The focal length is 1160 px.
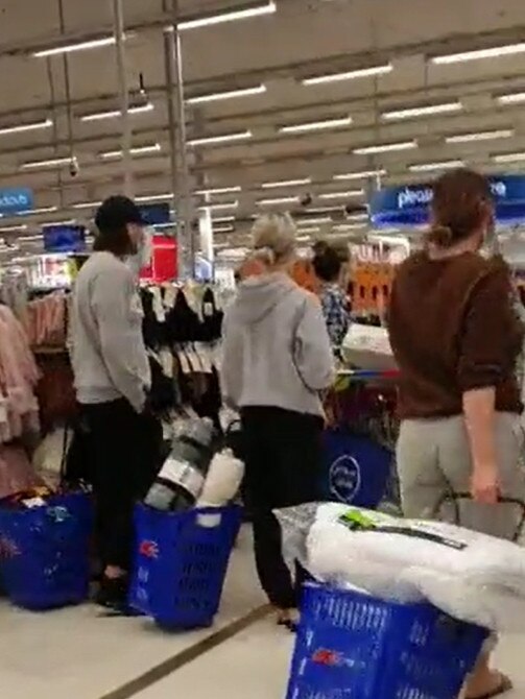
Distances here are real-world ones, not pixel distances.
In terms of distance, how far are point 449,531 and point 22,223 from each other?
2629 cm

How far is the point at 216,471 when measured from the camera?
13.6 feet

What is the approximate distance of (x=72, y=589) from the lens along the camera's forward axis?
4617 millimetres

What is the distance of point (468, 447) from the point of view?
289cm

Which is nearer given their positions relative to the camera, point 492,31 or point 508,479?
point 508,479

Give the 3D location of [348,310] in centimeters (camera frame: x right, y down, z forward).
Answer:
(45, -21, 610)

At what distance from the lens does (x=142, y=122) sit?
59.7 feet

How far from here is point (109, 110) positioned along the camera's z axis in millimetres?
15820

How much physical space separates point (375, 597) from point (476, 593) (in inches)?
8.2

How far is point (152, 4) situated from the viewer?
1266cm

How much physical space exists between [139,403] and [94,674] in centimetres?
106

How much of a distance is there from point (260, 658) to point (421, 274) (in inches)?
62.7

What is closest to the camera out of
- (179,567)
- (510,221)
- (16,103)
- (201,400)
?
(179,567)

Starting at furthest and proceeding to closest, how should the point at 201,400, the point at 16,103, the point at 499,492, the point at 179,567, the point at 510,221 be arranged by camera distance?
the point at 16,103, the point at 510,221, the point at 201,400, the point at 179,567, the point at 499,492

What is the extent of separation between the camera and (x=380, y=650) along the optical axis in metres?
2.35

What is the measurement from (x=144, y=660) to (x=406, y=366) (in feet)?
5.04

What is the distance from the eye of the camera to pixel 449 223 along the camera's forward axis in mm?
2941

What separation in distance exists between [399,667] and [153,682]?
4.94 feet

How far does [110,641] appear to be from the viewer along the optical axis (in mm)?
4129

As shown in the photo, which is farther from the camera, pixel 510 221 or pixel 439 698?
pixel 510 221

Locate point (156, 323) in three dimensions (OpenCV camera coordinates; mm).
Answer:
(-491, -118, 5367)

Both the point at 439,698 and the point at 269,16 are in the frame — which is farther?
the point at 269,16

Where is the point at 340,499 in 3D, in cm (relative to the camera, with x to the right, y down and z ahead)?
(38, 73, 568)
